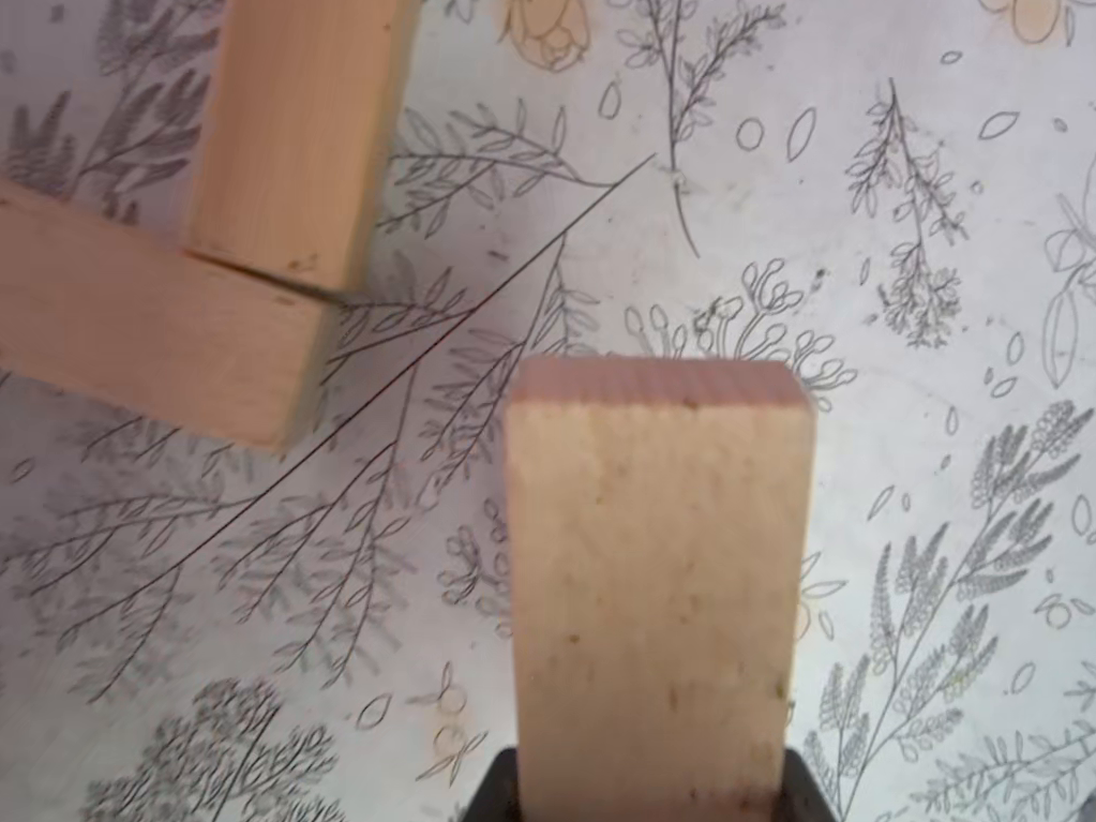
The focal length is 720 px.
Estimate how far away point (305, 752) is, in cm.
15.2
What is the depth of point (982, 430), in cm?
16.4
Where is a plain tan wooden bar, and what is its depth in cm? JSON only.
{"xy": [656, 592], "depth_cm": 6.9}
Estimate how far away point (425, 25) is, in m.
0.140
